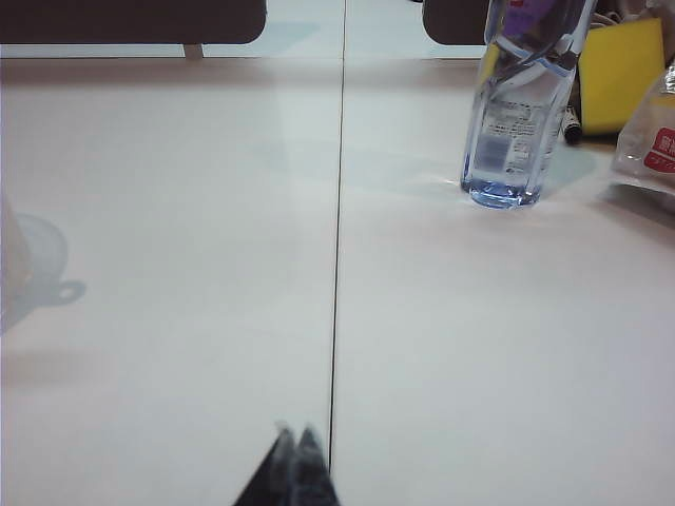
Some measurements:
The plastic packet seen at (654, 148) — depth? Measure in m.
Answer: Looks like 0.346 m.
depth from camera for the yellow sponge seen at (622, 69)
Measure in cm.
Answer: Looks like 43.8 cm.
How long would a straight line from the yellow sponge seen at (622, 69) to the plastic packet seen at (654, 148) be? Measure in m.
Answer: I get 0.134 m.
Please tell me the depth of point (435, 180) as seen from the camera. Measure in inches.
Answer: Maybe 15.6 in.
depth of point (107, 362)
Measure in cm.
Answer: About 25.0 cm from the camera.
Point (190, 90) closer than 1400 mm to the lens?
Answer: yes
